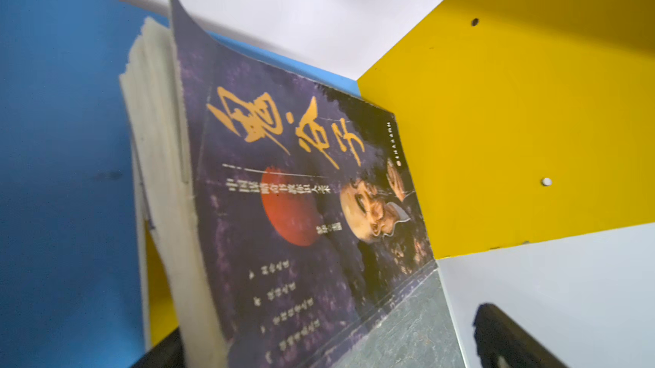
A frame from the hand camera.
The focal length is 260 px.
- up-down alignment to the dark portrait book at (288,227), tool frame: up by 2 cm
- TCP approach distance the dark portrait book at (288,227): 3 cm
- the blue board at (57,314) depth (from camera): 10 cm
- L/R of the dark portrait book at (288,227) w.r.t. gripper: left
